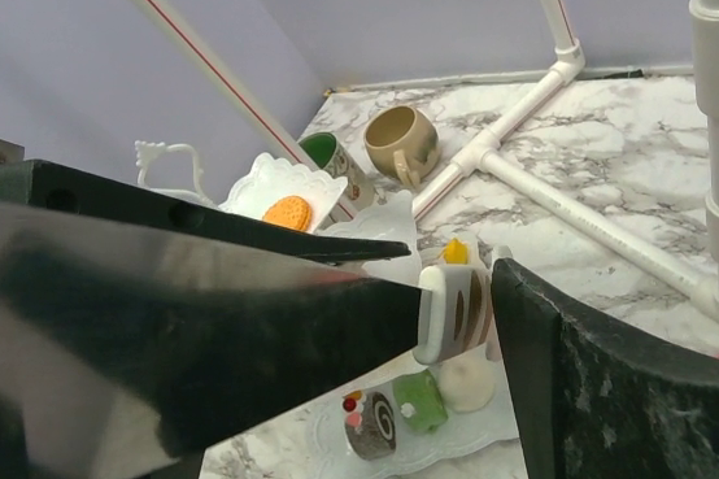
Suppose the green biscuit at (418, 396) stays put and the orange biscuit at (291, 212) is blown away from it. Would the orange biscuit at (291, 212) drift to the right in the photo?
No.
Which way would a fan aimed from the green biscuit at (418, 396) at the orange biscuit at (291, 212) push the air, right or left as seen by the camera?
Left.
